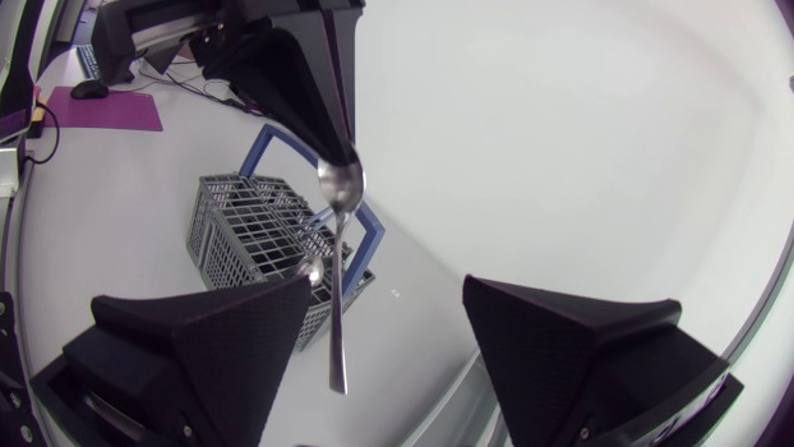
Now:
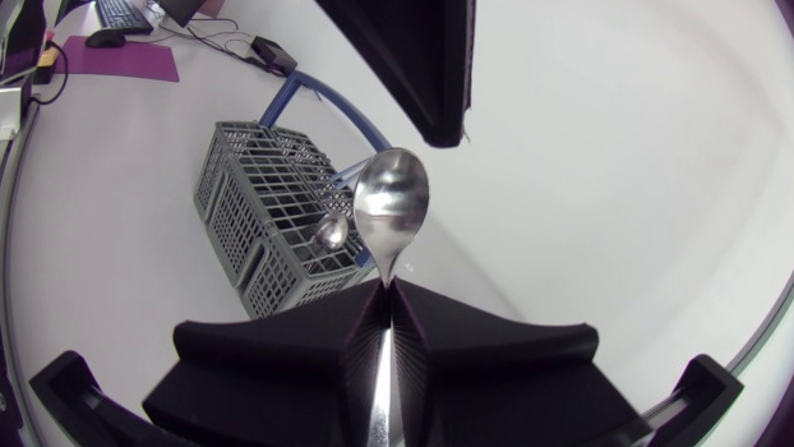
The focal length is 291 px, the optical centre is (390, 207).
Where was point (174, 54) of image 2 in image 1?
[155, 102]
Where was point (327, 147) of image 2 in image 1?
[308, 184]
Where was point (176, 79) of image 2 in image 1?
[160, 129]
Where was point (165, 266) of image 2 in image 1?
hidden
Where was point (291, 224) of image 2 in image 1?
[274, 267]
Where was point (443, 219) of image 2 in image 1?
[427, 242]
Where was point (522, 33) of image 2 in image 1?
[487, 53]
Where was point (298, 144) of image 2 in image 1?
[276, 191]
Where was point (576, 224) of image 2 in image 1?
[556, 233]
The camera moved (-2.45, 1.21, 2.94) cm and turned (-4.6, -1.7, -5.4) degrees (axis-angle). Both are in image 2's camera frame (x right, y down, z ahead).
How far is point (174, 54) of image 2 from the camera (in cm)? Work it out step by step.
Match in image 1: (155, 102)
Lens distortion: too large to triangulate
Depth ≈ 54.9 cm
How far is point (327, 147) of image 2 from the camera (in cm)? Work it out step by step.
Match in image 1: (308, 184)
Lens distortion: small
Without the rotation = (308, 184) rotated by (4.6, 1.7, 5.4) degrees = (320, 153)
Parallax in x = 320 - 327 = -7 px, too small to triangulate
Depth ≈ 72.8 cm
